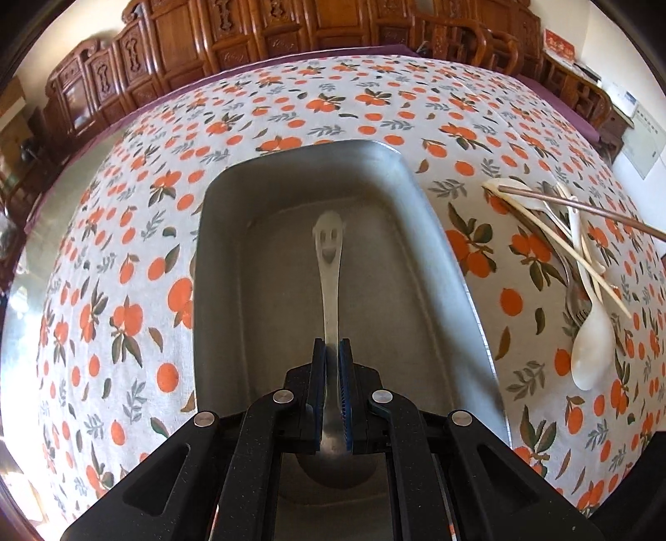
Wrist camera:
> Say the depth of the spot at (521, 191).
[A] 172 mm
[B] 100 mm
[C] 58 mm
A
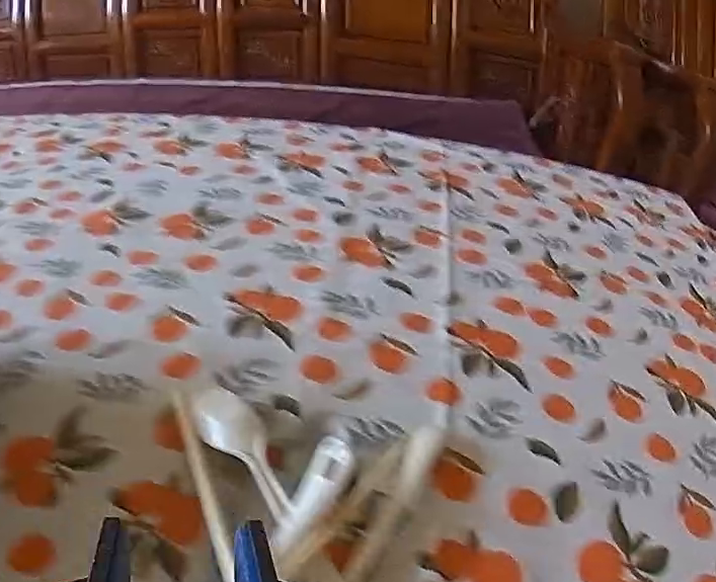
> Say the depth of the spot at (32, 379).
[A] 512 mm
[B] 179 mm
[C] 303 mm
C
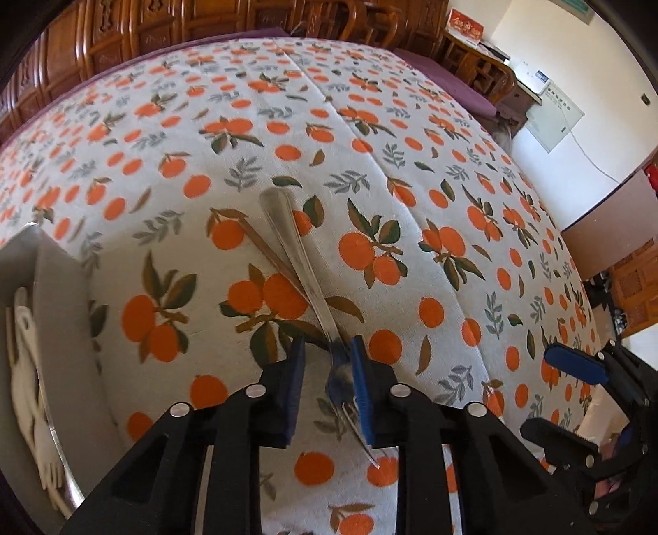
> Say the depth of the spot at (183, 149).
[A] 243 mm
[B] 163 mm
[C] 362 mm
B
